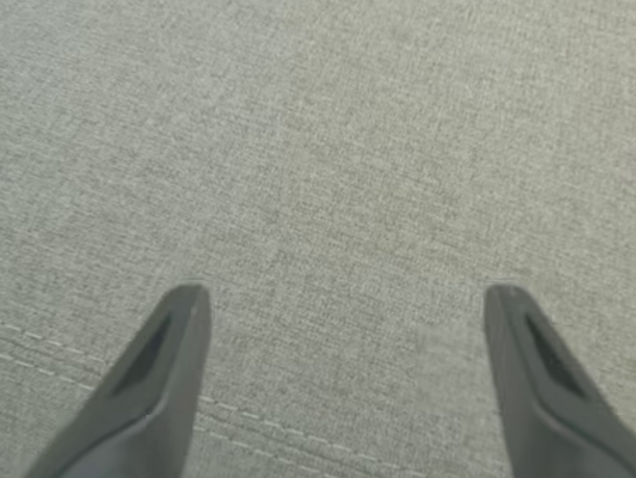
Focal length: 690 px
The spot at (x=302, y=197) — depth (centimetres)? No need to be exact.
21 centimetres
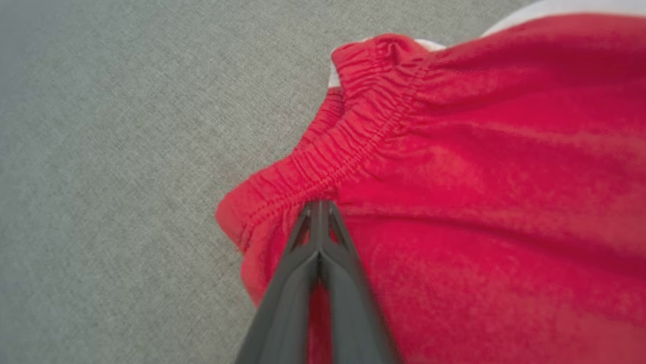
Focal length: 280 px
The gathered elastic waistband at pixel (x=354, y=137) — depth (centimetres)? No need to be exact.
11 centimetres
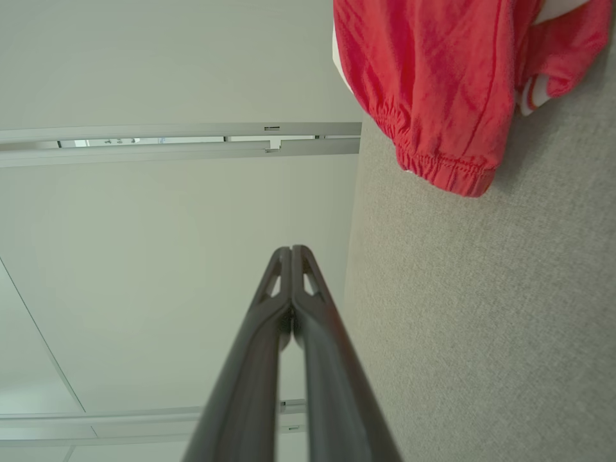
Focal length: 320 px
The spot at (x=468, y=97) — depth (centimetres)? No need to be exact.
15 centimetres
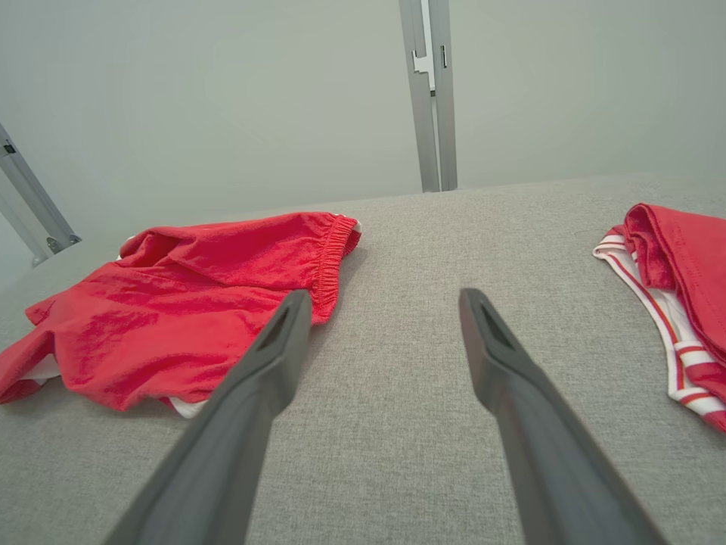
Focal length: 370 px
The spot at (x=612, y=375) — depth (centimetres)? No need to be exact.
21 centimetres
